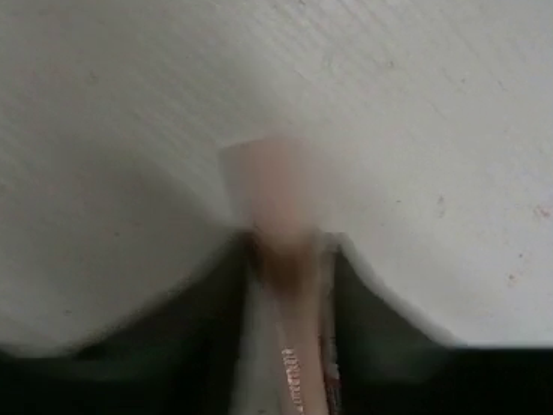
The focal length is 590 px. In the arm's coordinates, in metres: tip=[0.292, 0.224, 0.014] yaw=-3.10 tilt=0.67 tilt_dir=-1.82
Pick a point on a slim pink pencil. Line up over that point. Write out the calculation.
Slim pink pencil: at (303, 397)
Spot straight below the gripper: (286, 245)
Gap right in the image ≈ 0.005 m
Gap up in the image ≈ -0.045 m
Image right, in the arm's axes = (cos(yaw), sin(yaw)) = (cos(-3.10), sin(-3.10)) = (-0.999, -0.042)
Image up, in the arm's axes = (-sin(yaw), cos(yaw)) = (0.042, -0.999)
Move = gap right × image right + gap up × image up = 0.005 × (-0.999, -0.042) + (-0.045) × (0.042, -0.999) = (-0.007, 0.045) m
Target = tip + move = (0.292, 0.224) + (-0.007, 0.045) = (0.285, 0.269) m
Length of the move = √((-0.007)² + 0.045²) = 0.046 m
Lined up already (within 0.02 m)? 0.046 ≥ 0.02, so no
